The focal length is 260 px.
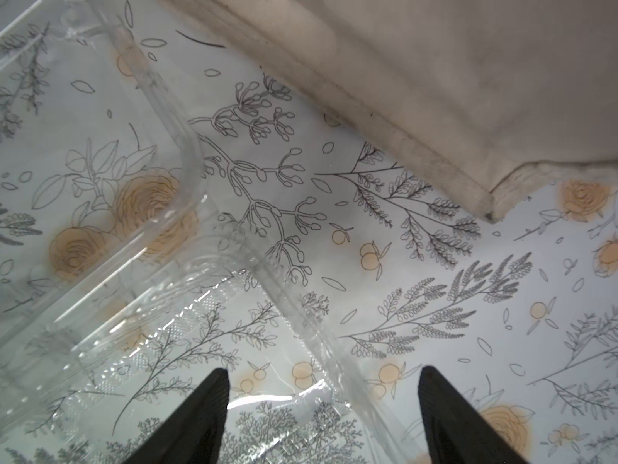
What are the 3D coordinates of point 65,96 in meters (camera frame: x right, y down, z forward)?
(-0.111, -0.058, 0.125)

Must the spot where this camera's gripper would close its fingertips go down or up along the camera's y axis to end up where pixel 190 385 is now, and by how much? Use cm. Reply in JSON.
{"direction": "down", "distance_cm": 2.5}

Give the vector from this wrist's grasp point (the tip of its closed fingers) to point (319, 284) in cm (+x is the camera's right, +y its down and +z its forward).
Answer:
(0.1, -2.5, 4.1)

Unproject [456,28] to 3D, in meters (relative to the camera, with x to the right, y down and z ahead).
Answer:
(0.046, -0.060, 0.080)

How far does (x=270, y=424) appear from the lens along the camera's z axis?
0.472 feet

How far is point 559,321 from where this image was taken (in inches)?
5.52

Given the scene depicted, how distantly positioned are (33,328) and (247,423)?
0.12 metres

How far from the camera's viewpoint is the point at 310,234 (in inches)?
5.25

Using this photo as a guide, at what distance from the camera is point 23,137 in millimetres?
126

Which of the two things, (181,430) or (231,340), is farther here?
(231,340)

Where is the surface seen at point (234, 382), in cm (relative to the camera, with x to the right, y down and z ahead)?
(-4.0, 7.6, 14.1)

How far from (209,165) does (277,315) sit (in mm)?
78

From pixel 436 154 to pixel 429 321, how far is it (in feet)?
0.27

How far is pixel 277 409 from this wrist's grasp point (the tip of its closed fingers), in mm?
66

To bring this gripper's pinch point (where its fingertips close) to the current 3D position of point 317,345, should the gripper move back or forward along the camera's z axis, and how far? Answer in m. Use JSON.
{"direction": "forward", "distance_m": 0.045}

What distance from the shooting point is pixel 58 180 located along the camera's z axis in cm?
12.9

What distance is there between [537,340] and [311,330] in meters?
0.13

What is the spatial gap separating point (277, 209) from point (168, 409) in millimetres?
116

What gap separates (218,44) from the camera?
4.84 inches

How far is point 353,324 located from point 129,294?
0.12 meters

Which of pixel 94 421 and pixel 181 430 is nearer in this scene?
pixel 181 430

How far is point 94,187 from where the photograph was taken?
0.13 metres

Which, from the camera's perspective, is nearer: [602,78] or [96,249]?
[602,78]

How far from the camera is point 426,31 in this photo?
0.09 metres

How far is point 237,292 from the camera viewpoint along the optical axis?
13.6cm
